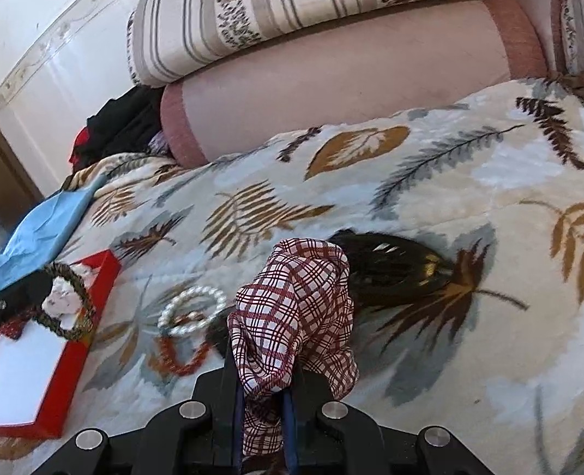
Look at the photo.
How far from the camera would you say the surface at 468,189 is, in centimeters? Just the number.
28.9
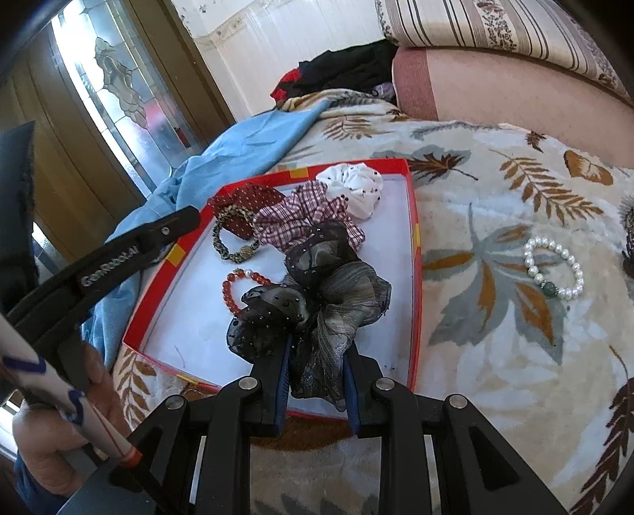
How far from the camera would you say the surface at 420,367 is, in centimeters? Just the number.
13.1
